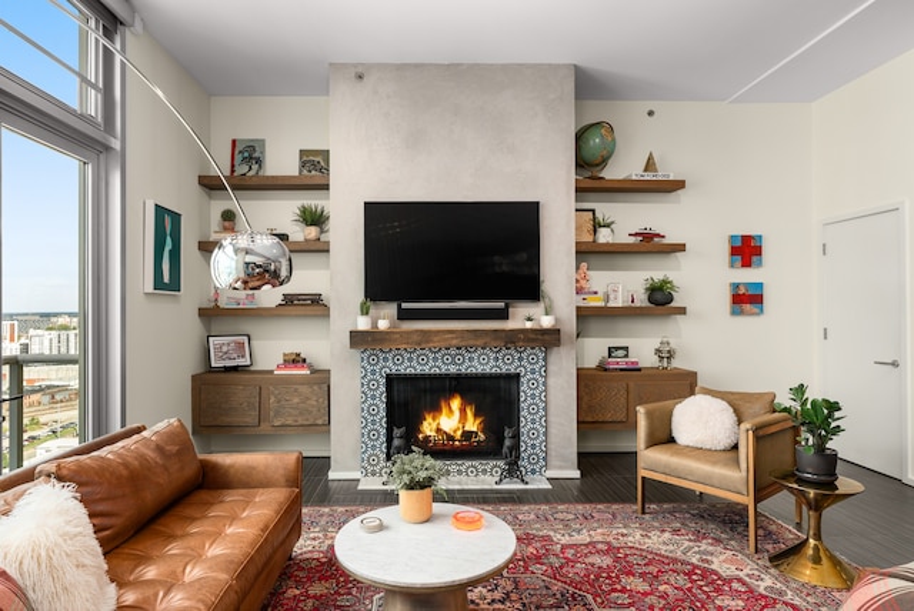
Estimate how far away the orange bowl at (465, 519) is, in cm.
221.1
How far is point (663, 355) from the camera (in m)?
4.746
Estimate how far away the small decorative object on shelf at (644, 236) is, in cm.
478.1
